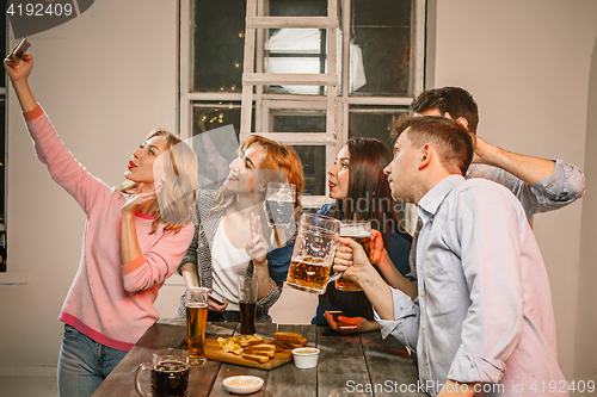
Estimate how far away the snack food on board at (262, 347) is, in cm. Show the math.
Edge pixels: (219, 347), (307, 341)
True span ≈ 28.2 cm
Apparent span = √((307 − 219)² + (347 − 341)²) = 88 px
Focal length ≈ 470 px
Depth = focal length × true span / apparent span = 470 × 28.2 / 88 = 150.6 cm
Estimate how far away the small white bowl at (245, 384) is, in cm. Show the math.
Edge pixels: (222, 383), (263, 383)
True span ≈ 10.8 cm
Apparent span = 263 − 222 = 41 px
Depth = focal length × true span / apparent span = 470 × 10.8 / 41 = 123.8 cm
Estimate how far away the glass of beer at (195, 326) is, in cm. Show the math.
Edge pixels: (197, 287), (197, 364)
True span ≈ 24.7 cm
Apparent span = 364 − 287 = 77 px
Depth = focal length × true span / apparent span = 470 × 24.7 / 77 = 150.8 cm
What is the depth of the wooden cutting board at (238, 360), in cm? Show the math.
Edge pixels: (204, 348), (292, 360)
True span ≈ 27.0 cm
Apparent span = √((292 − 204)² + (360 − 348)²) = 89 px
Depth = focal length × true span / apparent span = 470 × 27.0 / 89 = 142.6 cm
